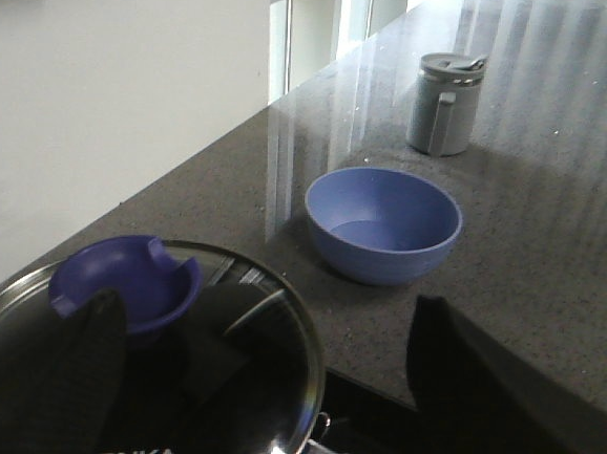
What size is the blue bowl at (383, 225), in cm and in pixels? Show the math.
Physical span: about 13.6 cm
Opposite edges: (309, 225), (461, 225)
Apparent span = 461 - 309 = 152 px
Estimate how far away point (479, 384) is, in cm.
8.3
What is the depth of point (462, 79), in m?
0.67
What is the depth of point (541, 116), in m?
0.84
